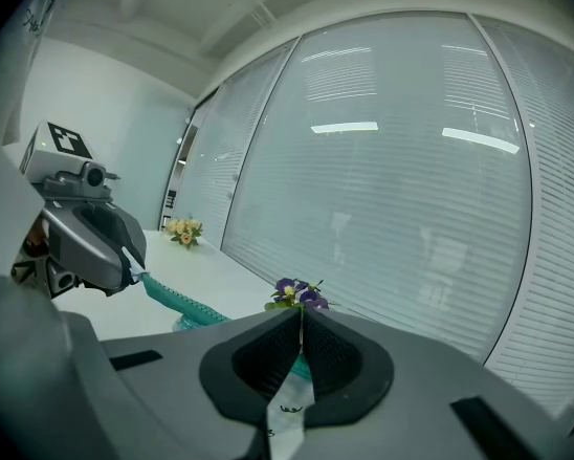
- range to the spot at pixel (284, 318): 92 mm.
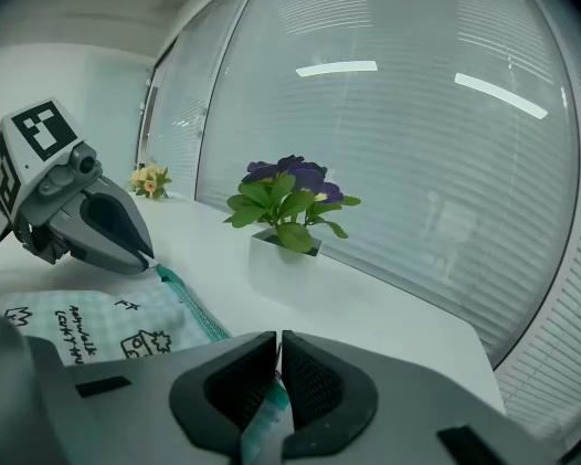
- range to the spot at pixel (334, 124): 342 mm.
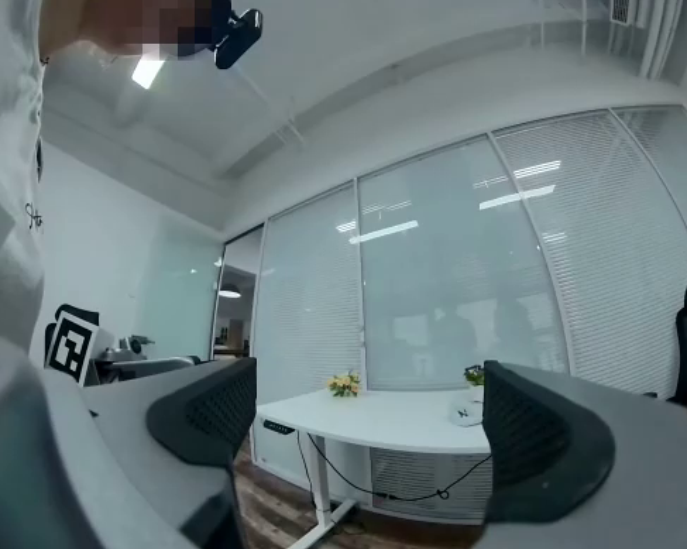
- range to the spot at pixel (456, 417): 545 mm.
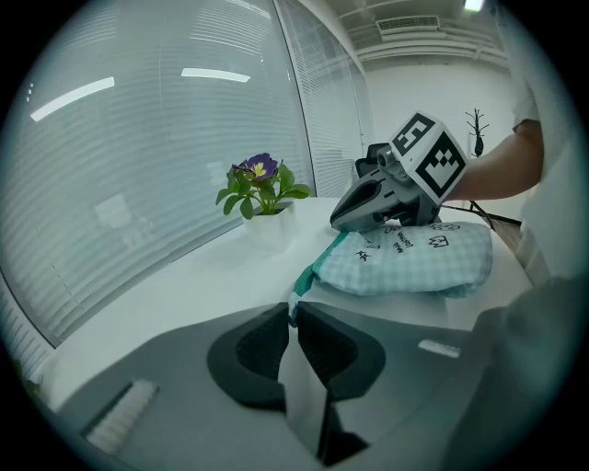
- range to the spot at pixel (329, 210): 365 mm.
